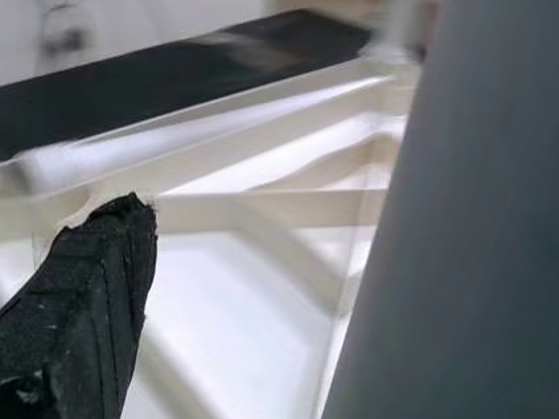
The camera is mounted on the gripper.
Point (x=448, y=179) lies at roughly 53 millimeters from the camera.
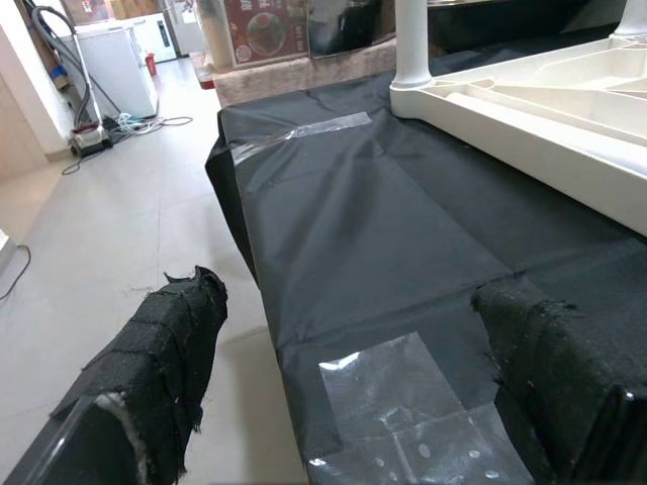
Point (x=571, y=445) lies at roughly 68 millimeters from the camera.
